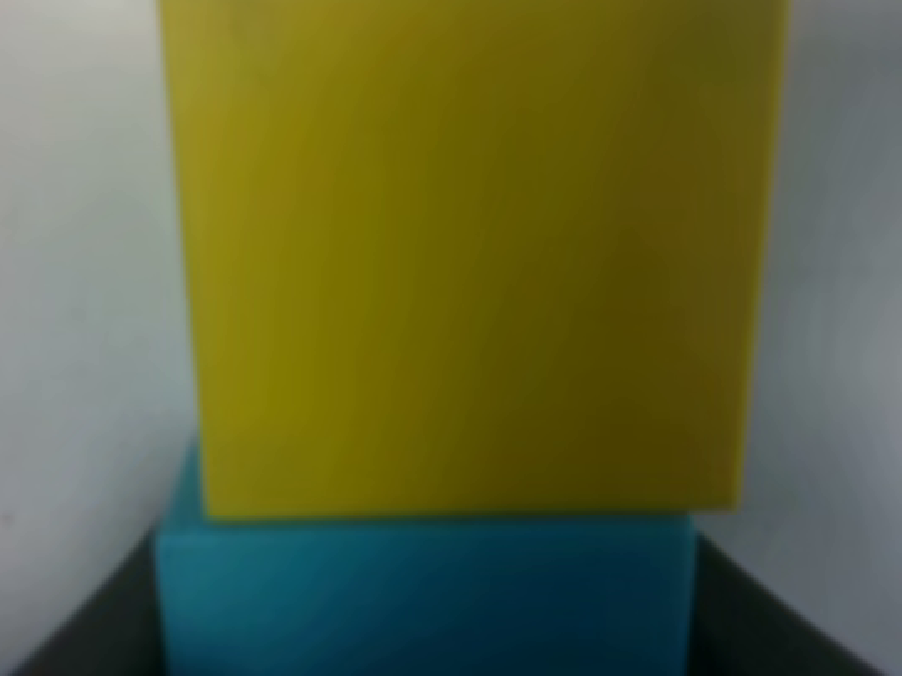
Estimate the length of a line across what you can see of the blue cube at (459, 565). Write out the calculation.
Physical size: about 4.5 cm
Endpoints: (155, 565), (694, 565)
Apparent size = 694 - 155 = 539 px
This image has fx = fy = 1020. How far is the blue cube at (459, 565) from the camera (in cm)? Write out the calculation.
Depth = focal length * physical size / apparent size = 1020 * 4.5 / 539 = 8.5 cm
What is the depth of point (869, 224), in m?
0.10
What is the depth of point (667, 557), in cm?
8.5
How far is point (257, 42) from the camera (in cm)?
7.1
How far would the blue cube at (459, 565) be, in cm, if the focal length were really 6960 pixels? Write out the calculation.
Depth = focal length * physical size / apparent size = 6960 * 4.5 / 539 = 58.1 cm
